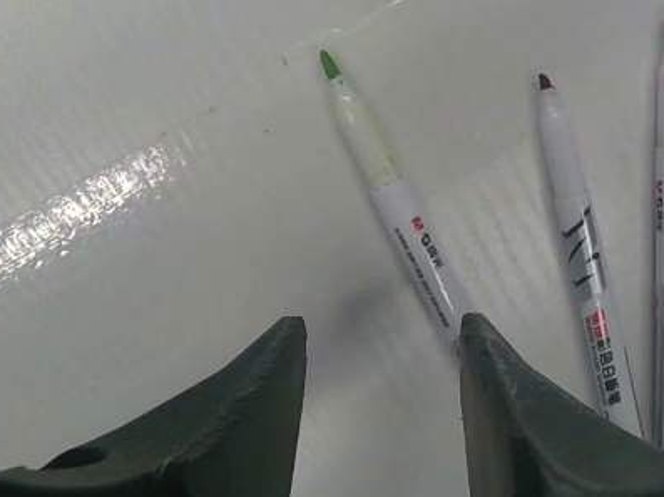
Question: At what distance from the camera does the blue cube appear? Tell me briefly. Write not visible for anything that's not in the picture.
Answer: not visible

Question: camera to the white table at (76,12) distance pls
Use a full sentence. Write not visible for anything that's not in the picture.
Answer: The camera's distance to the white table at (76,12) comes out to 15.7 cm.

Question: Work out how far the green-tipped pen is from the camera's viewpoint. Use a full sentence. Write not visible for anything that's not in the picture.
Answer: The estimated depth of the green-tipped pen from the camera is 16.9 cm.

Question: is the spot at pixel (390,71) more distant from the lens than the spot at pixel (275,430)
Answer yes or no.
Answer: yes

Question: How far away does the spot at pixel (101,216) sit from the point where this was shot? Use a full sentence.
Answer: The range from the camera to the spot at pixel (101,216) is 16.9 cm.

